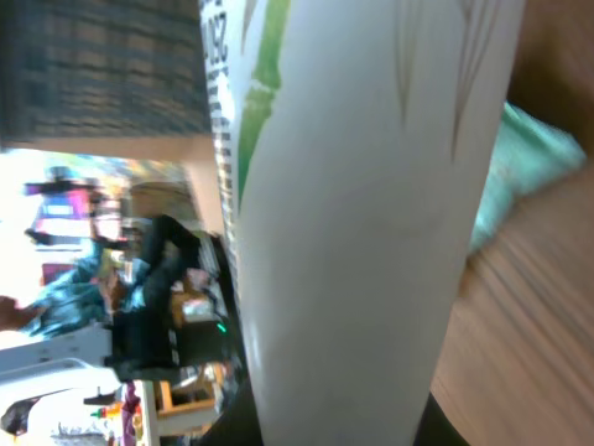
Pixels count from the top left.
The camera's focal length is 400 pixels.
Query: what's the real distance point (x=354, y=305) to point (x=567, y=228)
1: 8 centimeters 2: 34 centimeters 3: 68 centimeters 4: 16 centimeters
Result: 4
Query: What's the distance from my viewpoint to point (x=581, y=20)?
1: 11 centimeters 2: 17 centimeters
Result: 2
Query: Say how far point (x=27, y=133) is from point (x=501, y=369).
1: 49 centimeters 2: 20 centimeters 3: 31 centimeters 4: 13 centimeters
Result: 1
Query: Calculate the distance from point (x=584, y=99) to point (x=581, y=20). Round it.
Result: 4 centimeters
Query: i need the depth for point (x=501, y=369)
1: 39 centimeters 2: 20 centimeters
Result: 2
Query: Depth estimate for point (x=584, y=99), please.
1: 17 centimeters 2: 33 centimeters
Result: 1
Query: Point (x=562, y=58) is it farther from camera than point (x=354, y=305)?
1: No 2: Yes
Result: 2
